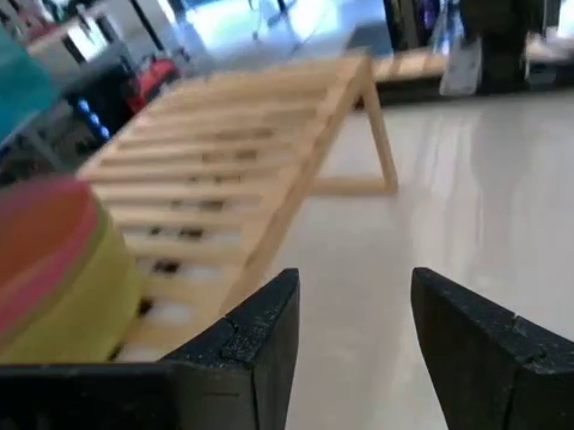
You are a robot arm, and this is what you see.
If I'm looking through this camera, how far away is the surface at 111,38?
1. 677.3 centimeters 2. 364.5 centimeters
2
Check if the surface at 250,114 is closer to camera than the surface at 197,384.
1. No 2. Yes
1
Please tell me the depth of the surface at 358,276 as seen from the camera.
1. 59.4 centimeters 2. 41.5 centimeters
2
I need the depth offset of the surface at 376,290 relative to the surface at 212,363, please.
1. 53.7 centimeters 2. 33.3 centimeters
2
Estimate the distance from the camera to the surface at 170,220.
1. 58.3 centimeters 2. 119.5 centimeters 3. 28.4 centimeters
3
Distance, the surface at 111,38 to the surface at 250,114?
1. 683.6 centimeters 2. 1191.0 centimeters 3. 392.4 centimeters
3
Between the surface at 212,363 and the surface at 376,290, how far is it?
1. 35.3 centimeters 2. 49.8 centimeters
1
